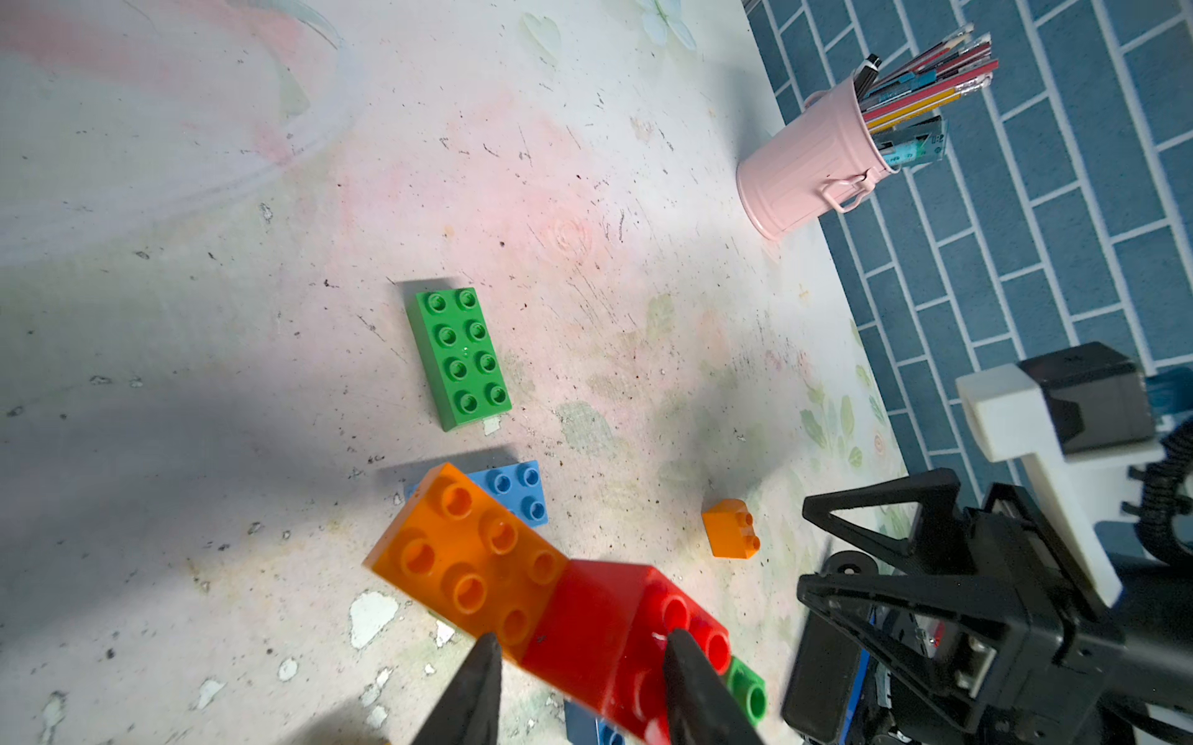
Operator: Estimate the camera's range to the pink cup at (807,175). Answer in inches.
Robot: 15.5 inches
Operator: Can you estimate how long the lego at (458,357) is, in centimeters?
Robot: 6.3 centimeters
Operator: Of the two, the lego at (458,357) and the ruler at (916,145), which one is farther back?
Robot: The ruler
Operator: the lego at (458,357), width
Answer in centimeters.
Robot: 3.5 centimeters
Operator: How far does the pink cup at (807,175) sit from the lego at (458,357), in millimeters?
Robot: 378 millimeters
